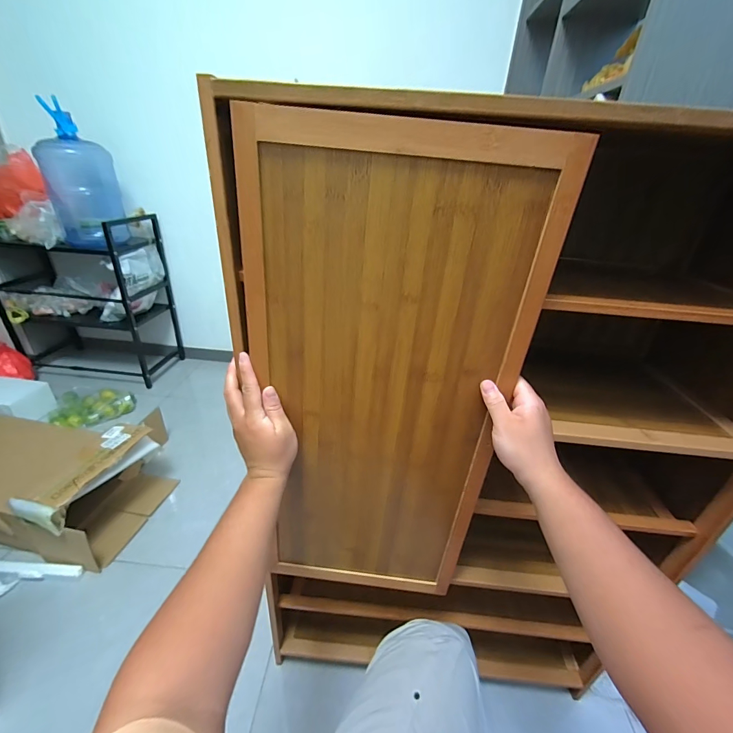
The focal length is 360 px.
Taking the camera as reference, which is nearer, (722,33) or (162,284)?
(722,33)

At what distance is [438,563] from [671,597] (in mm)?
340

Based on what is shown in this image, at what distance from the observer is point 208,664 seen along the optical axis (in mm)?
288

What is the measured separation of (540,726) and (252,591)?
2.616 feet

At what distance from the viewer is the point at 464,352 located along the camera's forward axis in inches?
15.75

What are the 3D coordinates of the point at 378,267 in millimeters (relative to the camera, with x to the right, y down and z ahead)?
(12, -99, 364)

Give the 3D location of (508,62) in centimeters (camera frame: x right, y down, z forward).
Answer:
(49.5, -105.8, 128.5)

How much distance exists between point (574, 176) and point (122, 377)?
2.03 m

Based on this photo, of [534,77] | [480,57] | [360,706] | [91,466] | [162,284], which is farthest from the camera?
[162,284]

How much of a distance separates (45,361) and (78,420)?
62.4cm

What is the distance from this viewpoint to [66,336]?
6.289 feet

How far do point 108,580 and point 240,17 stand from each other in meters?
2.06

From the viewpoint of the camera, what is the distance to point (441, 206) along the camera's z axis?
335 mm

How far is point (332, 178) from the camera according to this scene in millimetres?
331

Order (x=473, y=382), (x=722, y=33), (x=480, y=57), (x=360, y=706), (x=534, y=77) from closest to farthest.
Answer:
(x=473, y=382) → (x=360, y=706) → (x=722, y=33) → (x=534, y=77) → (x=480, y=57)

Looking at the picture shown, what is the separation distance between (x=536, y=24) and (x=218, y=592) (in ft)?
5.50

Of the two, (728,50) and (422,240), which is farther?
(728,50)

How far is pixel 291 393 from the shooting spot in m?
0.44

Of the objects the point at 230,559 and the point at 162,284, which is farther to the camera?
the point at 162,284

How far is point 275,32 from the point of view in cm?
156.0

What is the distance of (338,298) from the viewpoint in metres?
0.38

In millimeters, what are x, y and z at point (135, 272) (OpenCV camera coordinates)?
(-975, -393, 1529)

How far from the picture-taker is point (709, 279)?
55.6 centimetres
